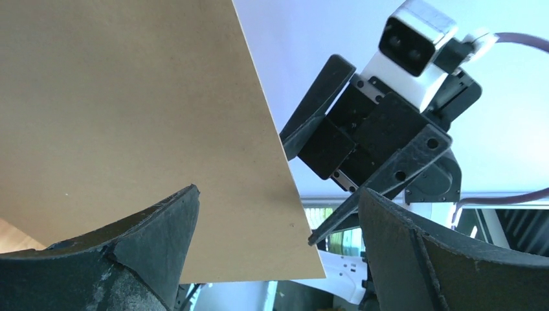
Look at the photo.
1. The point at (406, 86) vs the point at (175, 45): is the first one farther from the camera? Yes or no?
yes
2. How far into the scene is the point at (115, 245), counting from the camera?
73 mm
3. What distance is the point at (269, 46) from the camera at?
553 mm
4. Find the depth of the point at (373, 258).
123 mm
